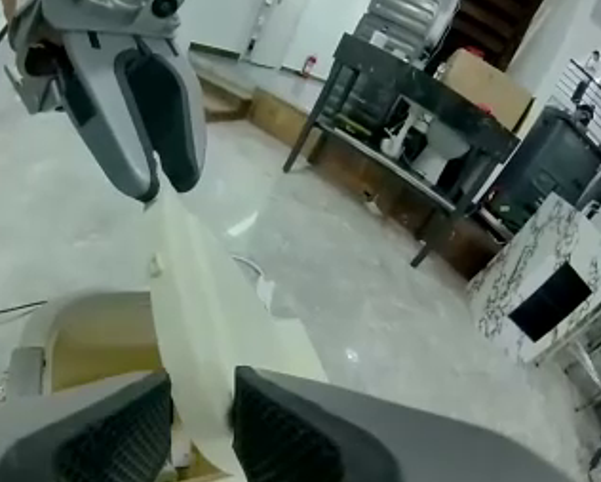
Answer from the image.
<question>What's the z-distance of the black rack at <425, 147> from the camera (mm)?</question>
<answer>2192</answer>
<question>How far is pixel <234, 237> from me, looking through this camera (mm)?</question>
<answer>1084</answer>
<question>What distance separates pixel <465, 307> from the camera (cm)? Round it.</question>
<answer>172</answer>
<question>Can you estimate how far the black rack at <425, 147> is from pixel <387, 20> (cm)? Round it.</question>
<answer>95</answer>
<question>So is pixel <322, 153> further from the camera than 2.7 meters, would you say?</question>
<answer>no</answer>
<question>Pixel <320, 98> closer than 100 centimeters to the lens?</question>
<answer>no</answer>
